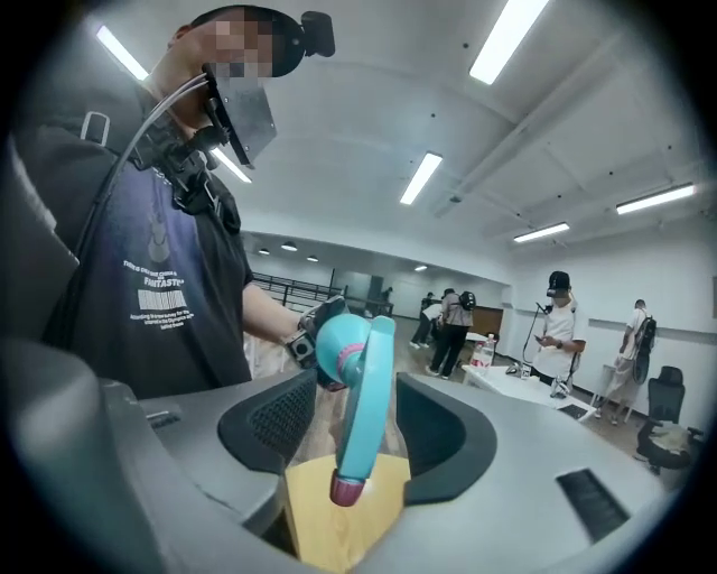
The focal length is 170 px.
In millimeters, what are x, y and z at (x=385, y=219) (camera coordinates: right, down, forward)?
(788, -1777, 4259)

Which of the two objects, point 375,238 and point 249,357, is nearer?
point 249,357

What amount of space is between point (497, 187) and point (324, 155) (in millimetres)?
3697

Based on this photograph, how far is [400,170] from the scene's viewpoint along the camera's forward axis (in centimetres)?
320.6

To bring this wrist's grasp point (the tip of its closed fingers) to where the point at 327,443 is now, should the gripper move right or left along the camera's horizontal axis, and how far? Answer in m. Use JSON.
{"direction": "left", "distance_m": 0.236}

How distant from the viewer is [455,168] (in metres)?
2.625

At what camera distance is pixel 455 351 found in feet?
9.223

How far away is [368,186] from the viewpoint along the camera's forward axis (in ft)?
13.283

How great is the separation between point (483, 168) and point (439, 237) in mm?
2240

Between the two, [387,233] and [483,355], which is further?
[387,233]

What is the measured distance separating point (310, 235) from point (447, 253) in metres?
3.766

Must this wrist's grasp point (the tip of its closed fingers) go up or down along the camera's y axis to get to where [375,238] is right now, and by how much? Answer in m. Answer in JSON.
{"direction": "up", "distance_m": 1.318}

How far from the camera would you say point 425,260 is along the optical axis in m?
4.343

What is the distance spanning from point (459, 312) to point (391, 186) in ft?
10.886

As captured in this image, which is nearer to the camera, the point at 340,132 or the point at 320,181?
the point at 340,132

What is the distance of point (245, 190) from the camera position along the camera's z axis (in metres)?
4.172

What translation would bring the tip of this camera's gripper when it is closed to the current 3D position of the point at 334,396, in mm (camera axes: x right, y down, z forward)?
(-252, 1264, 1714)

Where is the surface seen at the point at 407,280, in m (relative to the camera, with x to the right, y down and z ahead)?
(2.107, -0.234, 6.806)

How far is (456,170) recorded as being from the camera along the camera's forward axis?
2661mm

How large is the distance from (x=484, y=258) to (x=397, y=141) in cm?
395.6

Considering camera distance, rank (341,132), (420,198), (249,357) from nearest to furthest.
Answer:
(249,357), (341,132), (420,198)

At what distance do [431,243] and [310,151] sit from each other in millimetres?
3750

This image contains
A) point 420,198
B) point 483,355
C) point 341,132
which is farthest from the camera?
point 420,198

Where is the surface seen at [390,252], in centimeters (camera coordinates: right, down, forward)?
(90.1, -88.5, 434.6)

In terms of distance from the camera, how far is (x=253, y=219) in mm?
4363

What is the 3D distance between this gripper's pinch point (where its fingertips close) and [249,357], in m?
1.616

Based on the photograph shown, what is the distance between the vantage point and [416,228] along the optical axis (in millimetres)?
4267
